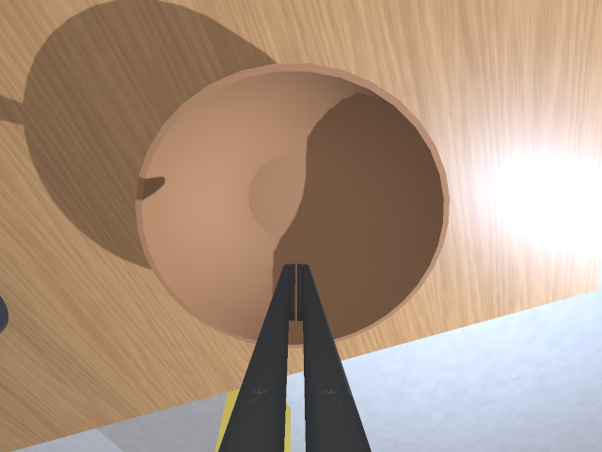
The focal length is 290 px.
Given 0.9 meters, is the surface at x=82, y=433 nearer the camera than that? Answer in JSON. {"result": false}
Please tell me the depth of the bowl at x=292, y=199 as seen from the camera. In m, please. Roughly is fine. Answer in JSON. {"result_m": 0.21}
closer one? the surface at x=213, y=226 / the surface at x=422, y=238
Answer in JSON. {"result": "surface at x=422, y=238"}
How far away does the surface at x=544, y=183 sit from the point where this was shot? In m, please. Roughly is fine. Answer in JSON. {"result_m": 0.21}
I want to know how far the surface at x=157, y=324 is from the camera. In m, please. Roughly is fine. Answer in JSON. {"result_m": 0.26}
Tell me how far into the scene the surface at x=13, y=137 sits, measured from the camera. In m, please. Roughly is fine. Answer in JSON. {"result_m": 0.19}
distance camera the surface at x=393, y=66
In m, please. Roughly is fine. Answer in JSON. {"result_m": 0.18}
